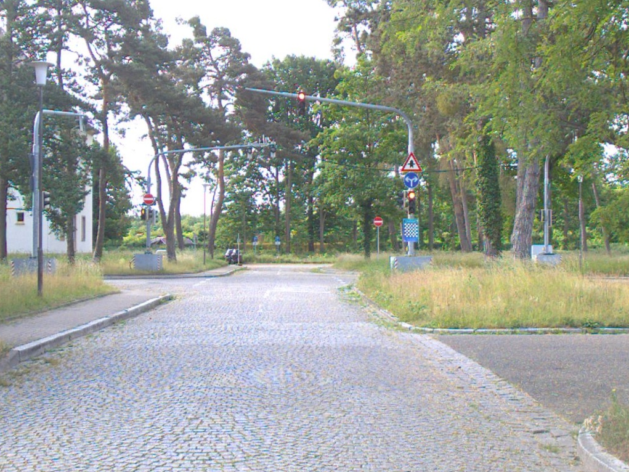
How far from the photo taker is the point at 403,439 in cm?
805

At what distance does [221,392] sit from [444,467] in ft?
12.4

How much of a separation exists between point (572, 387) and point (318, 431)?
386cm

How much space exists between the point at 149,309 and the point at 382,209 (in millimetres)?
41921

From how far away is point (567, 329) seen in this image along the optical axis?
18624mm

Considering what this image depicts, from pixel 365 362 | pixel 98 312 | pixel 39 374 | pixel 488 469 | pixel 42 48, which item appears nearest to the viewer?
pixel 488 469

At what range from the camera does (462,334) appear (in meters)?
18.3

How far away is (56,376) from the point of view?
39.5ft

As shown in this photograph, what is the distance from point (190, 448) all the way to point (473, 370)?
20.8 ft

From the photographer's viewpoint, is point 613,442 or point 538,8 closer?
point 613,442

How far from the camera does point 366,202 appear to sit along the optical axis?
2706 inches

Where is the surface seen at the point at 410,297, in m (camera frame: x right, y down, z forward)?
(2.15, 1.33, 22.35)

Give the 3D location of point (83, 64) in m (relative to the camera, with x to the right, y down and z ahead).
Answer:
(-12.64, -8.96, 54.41)

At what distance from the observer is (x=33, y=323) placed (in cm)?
1882

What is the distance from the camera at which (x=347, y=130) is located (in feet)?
216

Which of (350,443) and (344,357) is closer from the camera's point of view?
(350,443)

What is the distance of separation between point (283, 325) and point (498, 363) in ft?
21.7

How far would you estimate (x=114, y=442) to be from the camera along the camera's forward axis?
26.0ft

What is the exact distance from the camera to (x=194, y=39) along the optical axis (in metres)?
79.9

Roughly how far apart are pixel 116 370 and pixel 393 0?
5660mm

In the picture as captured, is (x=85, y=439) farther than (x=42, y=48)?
No

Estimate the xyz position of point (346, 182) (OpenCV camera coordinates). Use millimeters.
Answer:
(2122, -3393, 66054)

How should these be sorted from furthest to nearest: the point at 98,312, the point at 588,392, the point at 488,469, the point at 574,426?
the point at 98,312, the point at 588,392, the point at 574,426, the point at 488,469
